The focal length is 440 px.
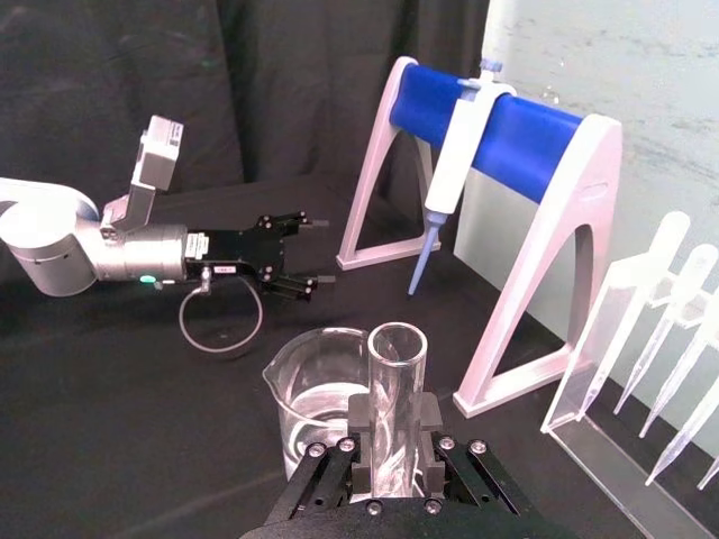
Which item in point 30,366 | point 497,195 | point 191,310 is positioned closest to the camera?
point 30,366

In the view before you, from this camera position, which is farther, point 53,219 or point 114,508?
point 53,219

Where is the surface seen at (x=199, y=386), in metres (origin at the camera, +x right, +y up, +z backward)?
(-0.160, -0.117, -0.442)

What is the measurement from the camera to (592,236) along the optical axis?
361 mm

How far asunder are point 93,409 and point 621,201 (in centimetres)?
77.6

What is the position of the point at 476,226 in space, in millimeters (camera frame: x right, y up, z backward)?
(279, 104, -1046)

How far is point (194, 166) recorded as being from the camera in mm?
801

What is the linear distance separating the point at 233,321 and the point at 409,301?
0.729ft

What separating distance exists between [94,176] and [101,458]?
0.539m

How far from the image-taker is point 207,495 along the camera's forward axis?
0.351 meters

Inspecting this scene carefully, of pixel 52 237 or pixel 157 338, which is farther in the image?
pixel 157 338

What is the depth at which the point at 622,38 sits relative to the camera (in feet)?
2.137

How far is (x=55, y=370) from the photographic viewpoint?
1.478 feet

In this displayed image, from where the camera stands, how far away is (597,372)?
363 millimetres

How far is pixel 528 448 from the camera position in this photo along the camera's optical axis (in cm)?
40.2

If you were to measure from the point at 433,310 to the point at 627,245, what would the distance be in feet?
1.284

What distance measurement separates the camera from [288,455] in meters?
0.331

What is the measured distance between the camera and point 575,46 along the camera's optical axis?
715mm

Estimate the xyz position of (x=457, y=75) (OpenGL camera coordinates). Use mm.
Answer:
(192, 378, -854)

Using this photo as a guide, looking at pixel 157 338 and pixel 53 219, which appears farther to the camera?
pixel 157 338

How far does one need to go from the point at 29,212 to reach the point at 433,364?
16.30 inches

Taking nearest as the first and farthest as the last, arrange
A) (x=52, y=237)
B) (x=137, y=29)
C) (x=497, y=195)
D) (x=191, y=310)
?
(x=52, y=237), (x=191, y=310), (x=137, y=29), (x=497, y=195)

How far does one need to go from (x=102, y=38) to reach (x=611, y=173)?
0.702 m
